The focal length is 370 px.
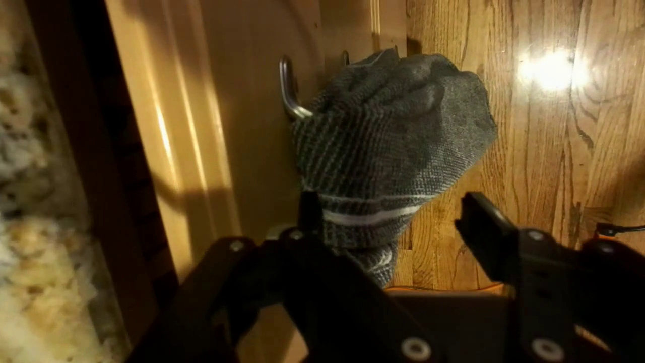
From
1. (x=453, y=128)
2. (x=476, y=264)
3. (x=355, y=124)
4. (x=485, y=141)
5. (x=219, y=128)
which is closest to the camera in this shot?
(x=219, y=128)

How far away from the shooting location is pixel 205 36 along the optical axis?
0.390 feet

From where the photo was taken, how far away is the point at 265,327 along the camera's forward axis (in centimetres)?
15.5

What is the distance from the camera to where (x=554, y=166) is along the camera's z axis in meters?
0.878

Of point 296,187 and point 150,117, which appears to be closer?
point 150,117

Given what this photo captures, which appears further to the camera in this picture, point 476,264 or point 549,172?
point 476,264

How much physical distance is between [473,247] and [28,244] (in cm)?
14.9

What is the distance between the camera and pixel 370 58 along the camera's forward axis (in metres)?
0.361

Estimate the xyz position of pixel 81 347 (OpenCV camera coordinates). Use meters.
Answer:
(-0.065, 0.044, 0.099)

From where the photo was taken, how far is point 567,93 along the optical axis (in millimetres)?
822

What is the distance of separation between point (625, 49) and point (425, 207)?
55.1 centimetres

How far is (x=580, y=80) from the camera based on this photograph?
2.648ft

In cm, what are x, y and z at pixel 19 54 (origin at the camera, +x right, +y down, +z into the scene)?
(-7.0, -2.9, 8.5)

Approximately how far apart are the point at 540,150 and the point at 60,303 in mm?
979

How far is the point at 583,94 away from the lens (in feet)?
2.670

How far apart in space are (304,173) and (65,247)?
104 millimetres

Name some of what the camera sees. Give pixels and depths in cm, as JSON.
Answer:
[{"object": "grey towel", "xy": [383, 136], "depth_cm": 18.3}, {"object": "metal handle", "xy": [286, 91], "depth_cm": 17.1}]

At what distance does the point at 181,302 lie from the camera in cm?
9.0
